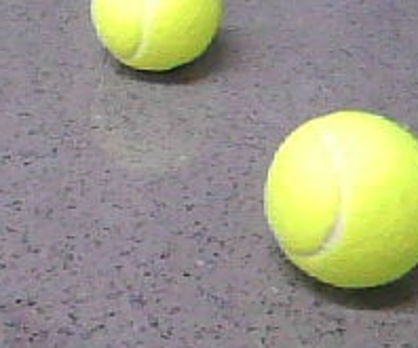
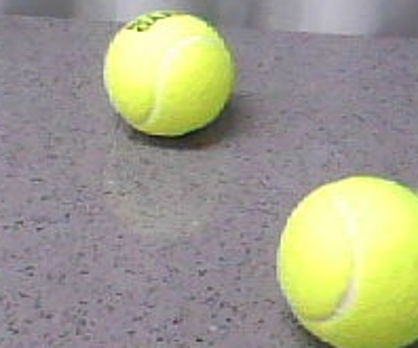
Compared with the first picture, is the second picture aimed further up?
yes
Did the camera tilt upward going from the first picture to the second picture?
yes
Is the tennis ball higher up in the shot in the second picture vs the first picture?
no
